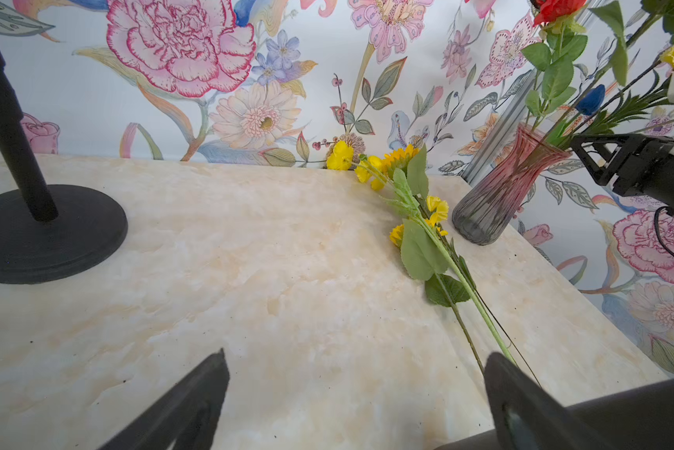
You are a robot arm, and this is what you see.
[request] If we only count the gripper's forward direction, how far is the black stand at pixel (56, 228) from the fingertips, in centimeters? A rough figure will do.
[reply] 15 centimeters
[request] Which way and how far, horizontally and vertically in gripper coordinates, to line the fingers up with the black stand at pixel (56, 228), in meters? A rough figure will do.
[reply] 0.28 meters to the left / 0.03 meters down
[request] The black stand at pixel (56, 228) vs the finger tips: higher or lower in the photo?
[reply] higher
